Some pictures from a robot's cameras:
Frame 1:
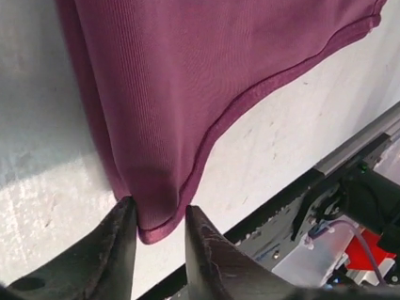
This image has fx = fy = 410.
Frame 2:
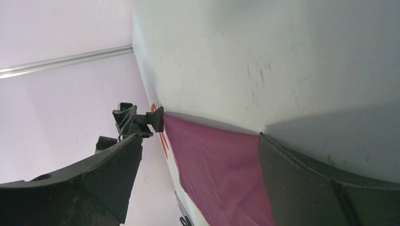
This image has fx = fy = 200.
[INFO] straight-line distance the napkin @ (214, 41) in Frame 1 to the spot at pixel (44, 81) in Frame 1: 7.7 cm
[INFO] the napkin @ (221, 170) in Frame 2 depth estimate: 25.2 cm
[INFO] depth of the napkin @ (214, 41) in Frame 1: 17.2 cm
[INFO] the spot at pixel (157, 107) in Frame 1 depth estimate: 14.0 cm
